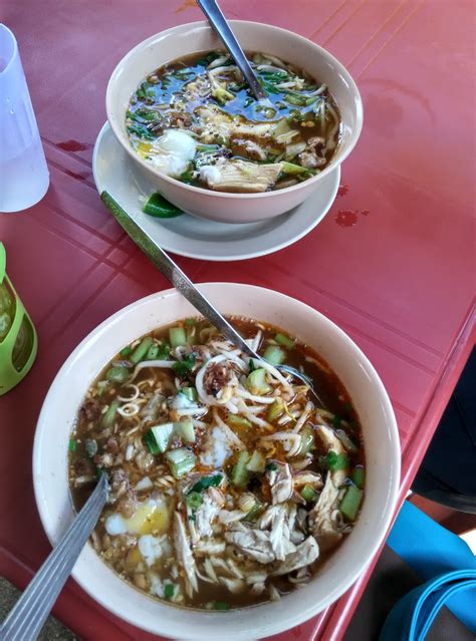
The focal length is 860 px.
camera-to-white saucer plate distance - 57.6 cm.
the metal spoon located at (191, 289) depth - 49.6 cm.
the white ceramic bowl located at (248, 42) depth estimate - 62.8 cm.
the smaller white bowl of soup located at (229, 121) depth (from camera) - 60.4 cm.
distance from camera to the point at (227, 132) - 59.6 cm.
